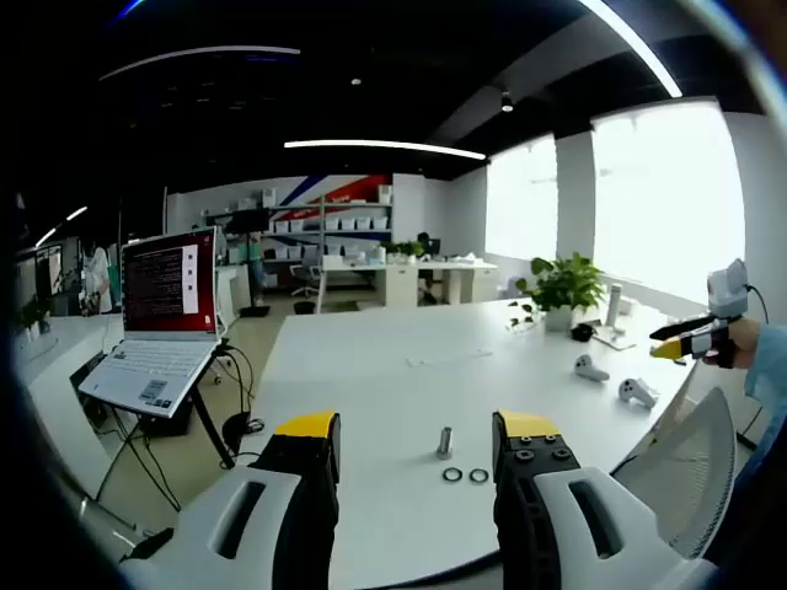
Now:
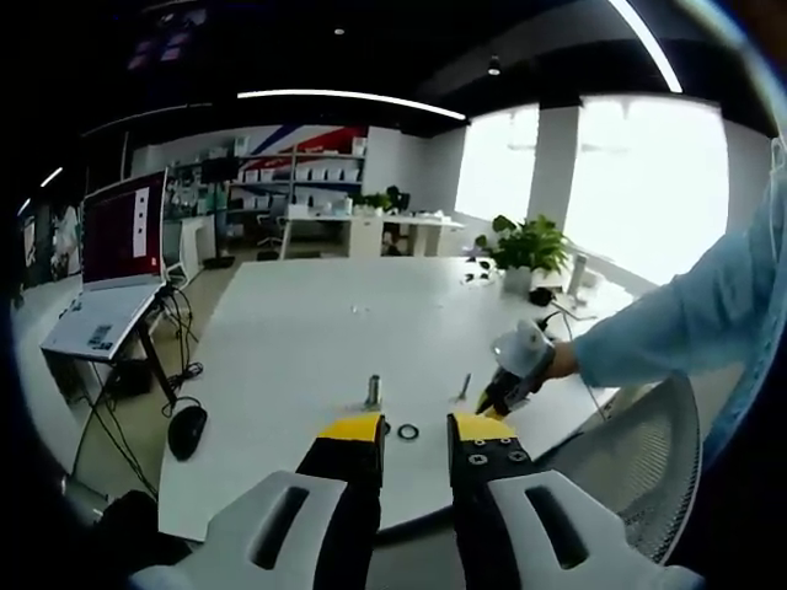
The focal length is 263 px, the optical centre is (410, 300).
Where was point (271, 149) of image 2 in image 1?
[299, 200]
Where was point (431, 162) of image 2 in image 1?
[456, 205]
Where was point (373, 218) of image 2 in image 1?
[407, 266]
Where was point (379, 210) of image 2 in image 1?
[412, 258]
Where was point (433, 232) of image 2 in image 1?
[467, 276]
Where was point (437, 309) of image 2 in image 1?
[488, 356]
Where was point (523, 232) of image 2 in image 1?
[560, 272]
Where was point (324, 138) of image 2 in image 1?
[350, 187]
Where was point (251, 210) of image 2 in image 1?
[284, 261]
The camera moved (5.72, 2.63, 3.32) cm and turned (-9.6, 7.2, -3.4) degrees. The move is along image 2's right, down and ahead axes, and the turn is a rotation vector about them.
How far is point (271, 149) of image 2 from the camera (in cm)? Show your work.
In image 1: (299, 200)
Lens distortion: too large to triangulate
Estimated depth ≈ 397.0 cm
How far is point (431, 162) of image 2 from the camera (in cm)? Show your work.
In image 1: (456, 205)
Lens distortion: too large to triangulate
Estimated depth ≈ 506.8 cm
